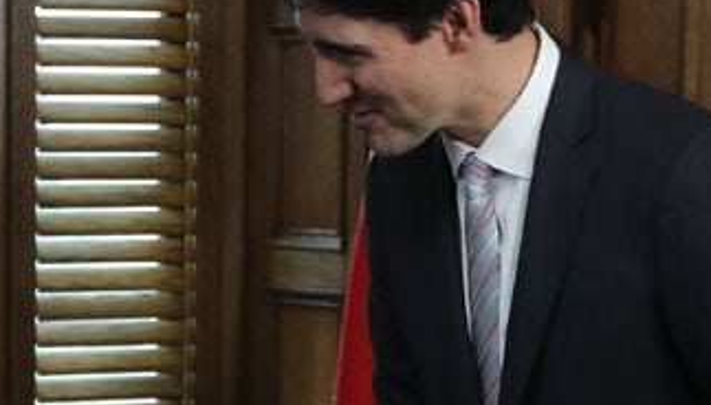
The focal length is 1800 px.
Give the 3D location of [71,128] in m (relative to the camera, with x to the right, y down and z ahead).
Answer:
(-0.55, -0.14, 3.49)

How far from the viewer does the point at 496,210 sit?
66.8 inches

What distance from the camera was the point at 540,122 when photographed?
1.67 meters

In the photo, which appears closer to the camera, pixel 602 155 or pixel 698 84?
pixel 602 155

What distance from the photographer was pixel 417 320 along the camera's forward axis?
1724 millimetres

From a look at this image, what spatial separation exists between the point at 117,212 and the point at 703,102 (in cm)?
116

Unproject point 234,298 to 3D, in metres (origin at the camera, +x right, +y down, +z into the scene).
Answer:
(-0.24, 0.19, 3.58)

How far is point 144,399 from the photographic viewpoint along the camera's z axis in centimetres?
356

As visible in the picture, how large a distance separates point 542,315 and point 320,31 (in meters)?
0.34

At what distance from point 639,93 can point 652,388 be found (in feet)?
0.89

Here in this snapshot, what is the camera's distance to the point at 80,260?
3489 mm

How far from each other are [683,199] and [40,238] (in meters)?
2.13

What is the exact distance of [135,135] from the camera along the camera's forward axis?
11.6 feet

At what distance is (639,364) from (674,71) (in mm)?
1569

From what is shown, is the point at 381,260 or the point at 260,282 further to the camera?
the point at 260,282

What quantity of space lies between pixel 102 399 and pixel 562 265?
6.82 feet

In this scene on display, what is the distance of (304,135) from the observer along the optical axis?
11.4ft

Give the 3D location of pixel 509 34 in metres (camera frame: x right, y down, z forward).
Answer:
(0.14, -0.15, 1.67)

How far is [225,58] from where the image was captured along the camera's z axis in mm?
3554

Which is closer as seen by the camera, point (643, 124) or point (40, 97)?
point (643, 124)

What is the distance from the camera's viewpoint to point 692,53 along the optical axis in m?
3.06
